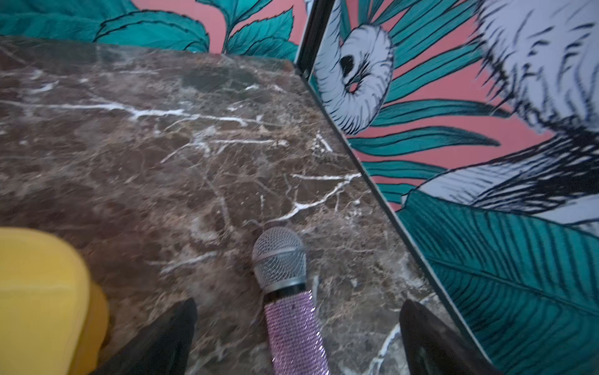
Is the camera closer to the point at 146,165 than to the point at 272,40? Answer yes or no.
Yes

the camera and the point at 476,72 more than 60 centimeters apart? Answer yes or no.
No

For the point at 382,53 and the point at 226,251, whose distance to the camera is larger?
point at 382,53

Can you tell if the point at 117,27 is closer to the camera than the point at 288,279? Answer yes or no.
No

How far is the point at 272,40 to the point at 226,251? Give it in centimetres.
43.1

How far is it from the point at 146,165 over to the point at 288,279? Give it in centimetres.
19.6

